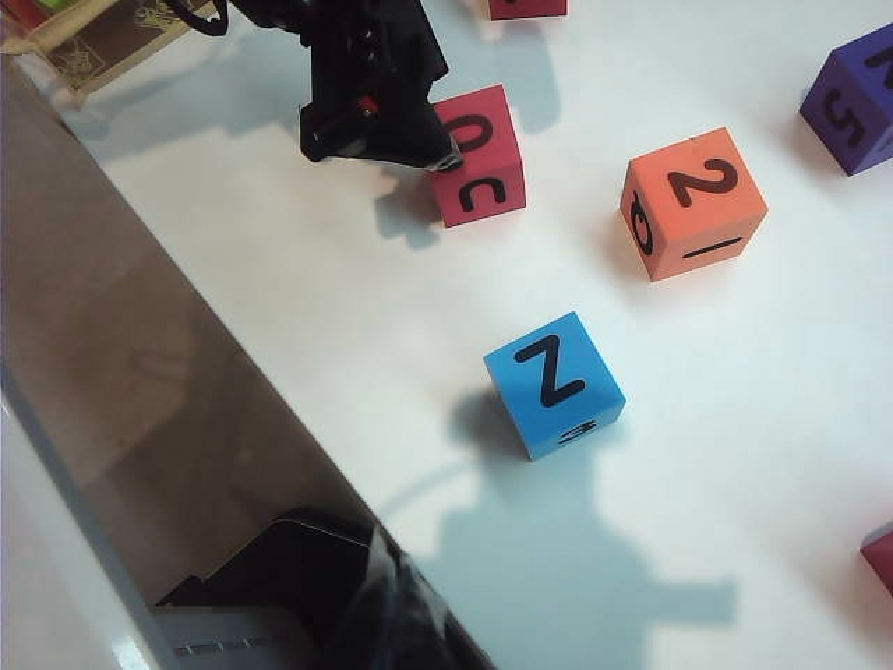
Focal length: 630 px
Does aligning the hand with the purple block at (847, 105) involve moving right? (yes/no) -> yes
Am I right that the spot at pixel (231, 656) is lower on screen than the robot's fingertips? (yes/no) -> Yes.
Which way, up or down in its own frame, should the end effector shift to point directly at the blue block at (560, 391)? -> For pointing at the blue block at (560, 391), the required vertical shift in the tool frame is down.
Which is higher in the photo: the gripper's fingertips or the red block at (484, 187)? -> The red block at (484, 187) is higher in the photo.
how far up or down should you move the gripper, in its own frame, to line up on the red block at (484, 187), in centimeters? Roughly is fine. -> The up/down move of the end effector in its own frame that lines it up with the red block at (484, 187) is 3 cm down.
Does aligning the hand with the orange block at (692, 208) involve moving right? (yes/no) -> yes
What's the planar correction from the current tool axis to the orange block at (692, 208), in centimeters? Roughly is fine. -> It's 12 cm to the right and 3 cm down in the gripper's frame.
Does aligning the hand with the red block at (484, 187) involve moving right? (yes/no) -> yes
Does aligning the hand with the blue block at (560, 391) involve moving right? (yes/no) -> yes
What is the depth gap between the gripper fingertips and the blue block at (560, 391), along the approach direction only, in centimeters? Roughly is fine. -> 18 cm.
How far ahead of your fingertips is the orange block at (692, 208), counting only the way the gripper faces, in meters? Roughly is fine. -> Around 0.24 m to go.
